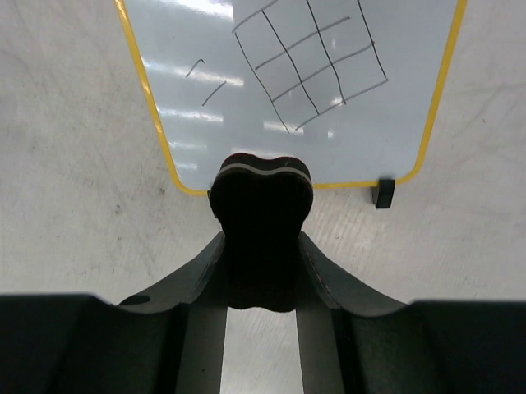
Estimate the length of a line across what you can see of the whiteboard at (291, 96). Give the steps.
Actual size: about 21.2 cm
Endpoints: (146, 96), (439, 96)
Apparent size = 439 - 146 = 293 px
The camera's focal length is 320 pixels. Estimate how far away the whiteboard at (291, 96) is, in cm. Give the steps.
Distance from the camera = focal length * actual size / apparent size = 320 * 21.2 / 293 = 23.2 cm
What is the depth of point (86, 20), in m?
0.313
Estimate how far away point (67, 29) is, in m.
0.314
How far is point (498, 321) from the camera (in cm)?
3.3
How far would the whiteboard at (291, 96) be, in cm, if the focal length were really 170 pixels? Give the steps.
Distance from the camera = focal length * actual size / apparent size = 170 * 21.2 / 293 = 12.3 cm
